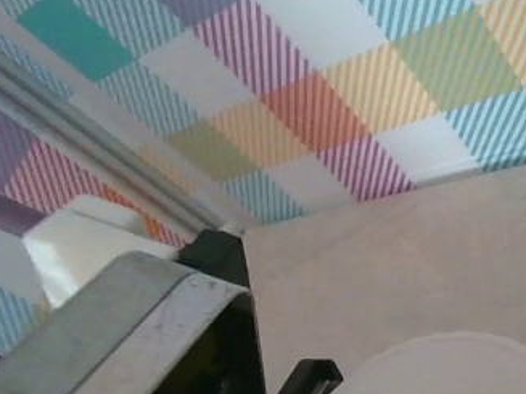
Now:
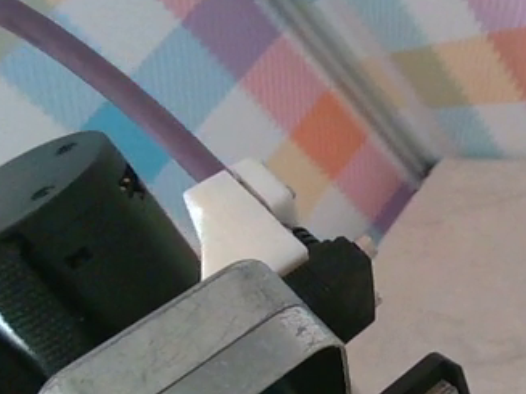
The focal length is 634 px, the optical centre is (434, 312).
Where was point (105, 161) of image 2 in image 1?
moved
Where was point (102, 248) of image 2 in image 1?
moved
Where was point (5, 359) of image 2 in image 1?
out of view
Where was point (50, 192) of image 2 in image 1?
out of view
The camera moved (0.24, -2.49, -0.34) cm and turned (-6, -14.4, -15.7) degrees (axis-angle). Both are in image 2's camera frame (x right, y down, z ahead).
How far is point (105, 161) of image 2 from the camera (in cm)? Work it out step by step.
Match in image 1: it moved, so can't triangulate
Estimated depth ≈ 16.6 cm
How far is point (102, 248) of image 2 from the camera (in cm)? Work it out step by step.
Match in image 1: it moved, so can't triangulate
Estimated depth ≈ 16.3 cm
